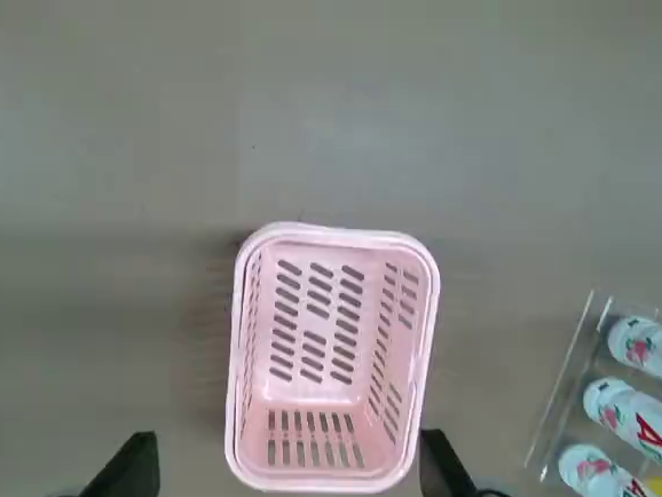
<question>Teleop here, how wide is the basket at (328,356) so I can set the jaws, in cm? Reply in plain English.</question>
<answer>The breadth of the basket at (328,356) is about 19.8 centimeters.</answer>
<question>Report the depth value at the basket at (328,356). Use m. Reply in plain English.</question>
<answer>In camera coordinates, the basket at (328,356) has a depth of 0.598 meters.</answer>
